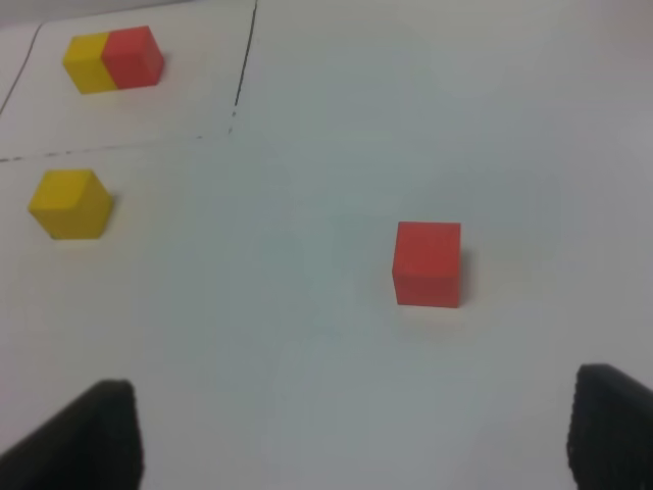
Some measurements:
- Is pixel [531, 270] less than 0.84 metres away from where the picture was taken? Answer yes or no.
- yes
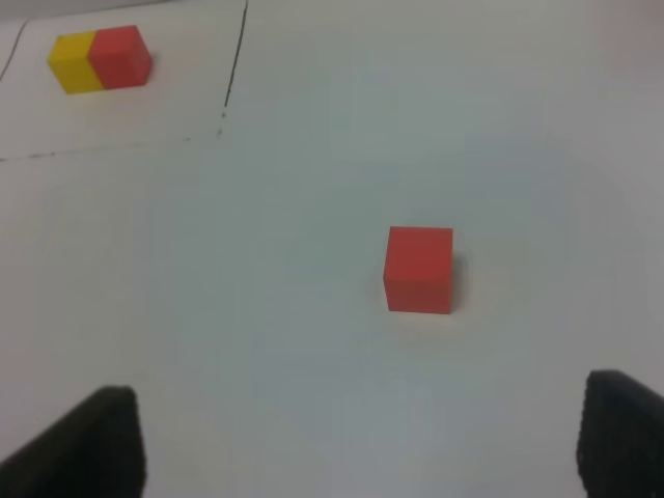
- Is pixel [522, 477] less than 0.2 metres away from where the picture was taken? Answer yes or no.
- no
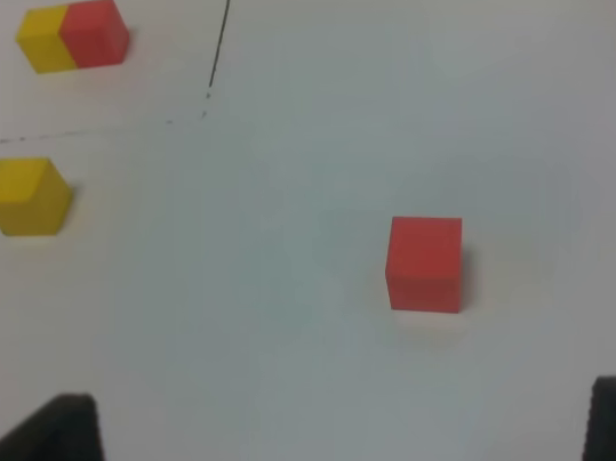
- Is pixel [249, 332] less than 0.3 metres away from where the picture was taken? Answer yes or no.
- no
